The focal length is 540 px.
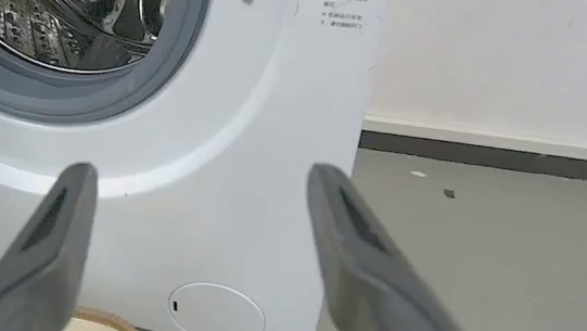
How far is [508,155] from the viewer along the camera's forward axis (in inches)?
41.27

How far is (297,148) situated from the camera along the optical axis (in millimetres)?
460

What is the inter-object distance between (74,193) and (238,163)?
38.1 centimetres

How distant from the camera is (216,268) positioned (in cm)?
56.3

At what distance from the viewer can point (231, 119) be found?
46.8cm

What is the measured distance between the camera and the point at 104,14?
2.707 feet

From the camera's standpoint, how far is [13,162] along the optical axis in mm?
528

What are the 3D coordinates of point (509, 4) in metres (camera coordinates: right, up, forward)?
(0.329, 0.249, 0.890)

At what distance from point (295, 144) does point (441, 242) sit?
20.00 inches

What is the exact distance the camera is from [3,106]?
493 millimetres

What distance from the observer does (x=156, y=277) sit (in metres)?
0.583

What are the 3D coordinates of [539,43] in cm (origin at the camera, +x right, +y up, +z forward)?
(38.5, 19.4, 92.3)

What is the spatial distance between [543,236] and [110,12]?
781 mm

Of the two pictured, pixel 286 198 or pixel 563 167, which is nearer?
pixel 286 198

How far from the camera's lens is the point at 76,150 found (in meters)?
0.509

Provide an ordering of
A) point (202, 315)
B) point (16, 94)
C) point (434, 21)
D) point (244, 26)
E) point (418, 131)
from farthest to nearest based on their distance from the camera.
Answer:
1. point (418, 131)
2. point (434, 21)
3. point (202, 315)
4. point (16, 94)
5. point (244, 26)

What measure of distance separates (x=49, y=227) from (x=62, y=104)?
43.4 cm

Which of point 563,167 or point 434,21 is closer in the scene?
point 434,21

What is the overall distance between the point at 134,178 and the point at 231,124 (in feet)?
0.405

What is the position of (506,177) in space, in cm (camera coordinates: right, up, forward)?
(37.9, -2.1, 105.5)

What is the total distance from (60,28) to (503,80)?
0.732m

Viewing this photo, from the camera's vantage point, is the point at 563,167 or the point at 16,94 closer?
the point at 16,94

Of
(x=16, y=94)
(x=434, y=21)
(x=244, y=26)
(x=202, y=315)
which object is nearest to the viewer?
(x=244, y=26)
